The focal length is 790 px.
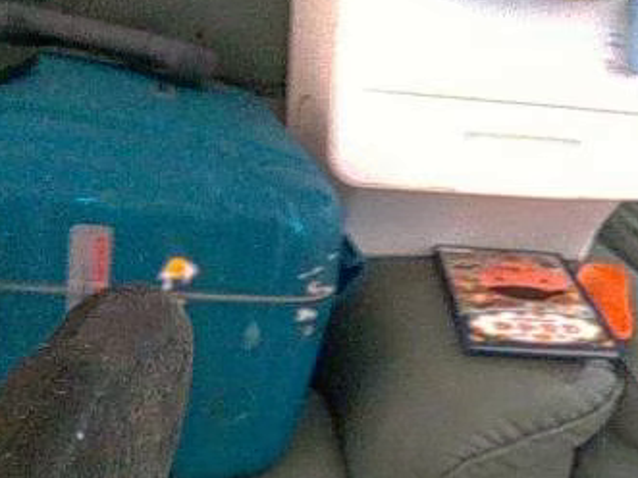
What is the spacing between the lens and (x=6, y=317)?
51.1cm

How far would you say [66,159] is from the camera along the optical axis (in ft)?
1.698

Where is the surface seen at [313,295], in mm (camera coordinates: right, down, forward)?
(-3, 41, 569)

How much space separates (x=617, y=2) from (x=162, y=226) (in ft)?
1.564

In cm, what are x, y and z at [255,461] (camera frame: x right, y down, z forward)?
(-5.0, 17.6, 61.9)

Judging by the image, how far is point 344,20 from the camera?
0.664 m

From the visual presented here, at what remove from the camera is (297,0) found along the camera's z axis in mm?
910

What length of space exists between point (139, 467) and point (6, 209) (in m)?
0.442

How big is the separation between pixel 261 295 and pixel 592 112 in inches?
15.14

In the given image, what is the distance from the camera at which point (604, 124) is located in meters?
0.736

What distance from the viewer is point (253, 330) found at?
56.4 centimetres

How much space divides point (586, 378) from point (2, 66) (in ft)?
1.738

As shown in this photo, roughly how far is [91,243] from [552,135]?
43.6 centimetres

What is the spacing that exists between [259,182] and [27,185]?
0.499ft

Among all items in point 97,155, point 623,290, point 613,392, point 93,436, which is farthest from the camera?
point 623,290

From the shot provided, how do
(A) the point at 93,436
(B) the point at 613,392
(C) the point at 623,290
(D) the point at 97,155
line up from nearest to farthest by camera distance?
1. (A) the point at 93,436
2. (D) the point at 97,155
3. (B) the point at 613,392
4. (C) the point at 623,290

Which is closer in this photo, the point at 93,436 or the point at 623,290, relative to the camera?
the point at 93,436

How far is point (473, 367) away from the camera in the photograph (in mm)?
648

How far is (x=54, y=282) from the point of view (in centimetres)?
51.1

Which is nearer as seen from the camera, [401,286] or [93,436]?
[93,436]

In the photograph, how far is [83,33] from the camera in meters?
0.735

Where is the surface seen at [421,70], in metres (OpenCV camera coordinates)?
(0.090, -0.148, 0.685)

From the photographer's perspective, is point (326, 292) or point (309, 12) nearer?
point (326, 292)
